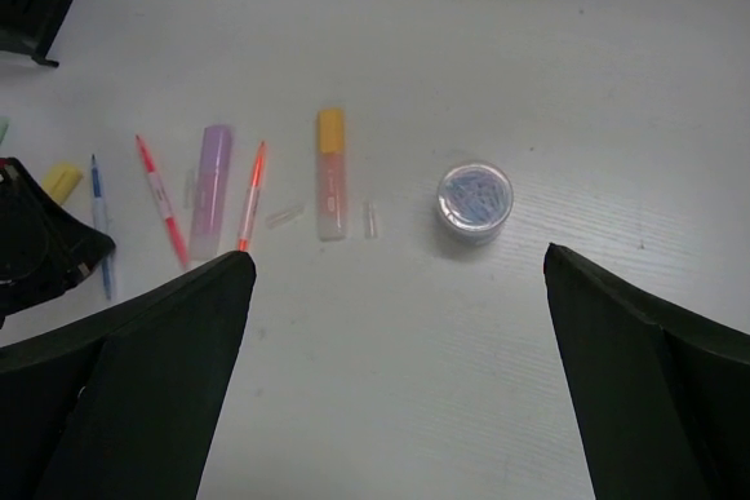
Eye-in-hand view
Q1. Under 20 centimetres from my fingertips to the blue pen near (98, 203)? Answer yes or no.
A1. No.

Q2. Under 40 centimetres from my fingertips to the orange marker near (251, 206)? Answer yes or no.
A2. Yes.

